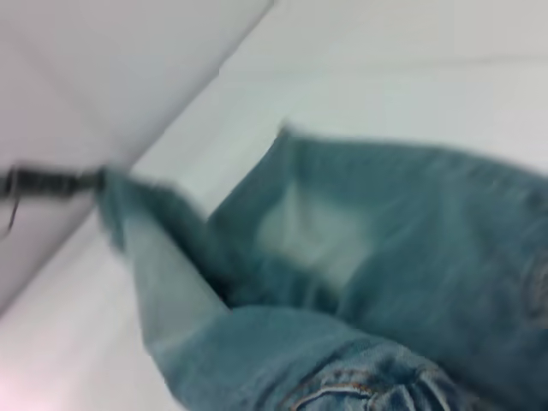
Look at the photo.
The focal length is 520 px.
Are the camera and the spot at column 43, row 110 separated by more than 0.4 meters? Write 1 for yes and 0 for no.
1
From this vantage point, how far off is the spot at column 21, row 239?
0.853 meters
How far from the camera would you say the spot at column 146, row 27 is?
0.874 meters
